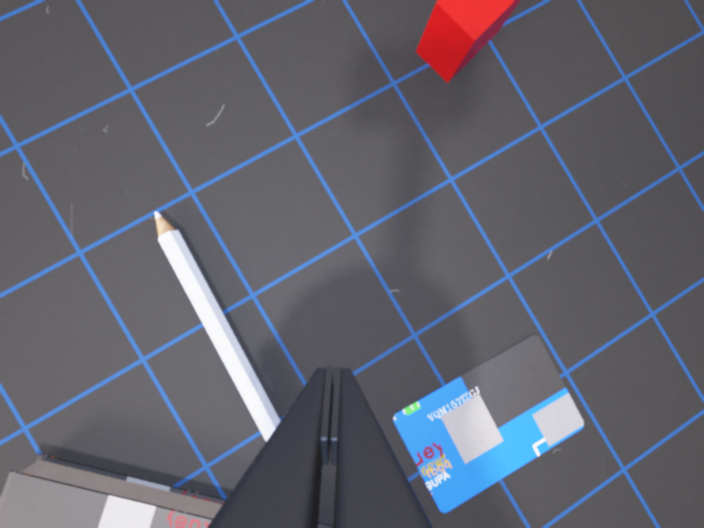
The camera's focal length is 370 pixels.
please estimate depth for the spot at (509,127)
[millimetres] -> Looks like 198 millimetres.
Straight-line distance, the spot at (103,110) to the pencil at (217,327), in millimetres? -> ~119 millimetres
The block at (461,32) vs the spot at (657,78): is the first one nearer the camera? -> yep
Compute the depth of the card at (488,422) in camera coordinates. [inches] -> 7.3 inches, roughly.
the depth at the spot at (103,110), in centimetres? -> The spot at (103,110) sits about 17.9 centimetres away.
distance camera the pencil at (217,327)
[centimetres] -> 16.9 centimetres or so.
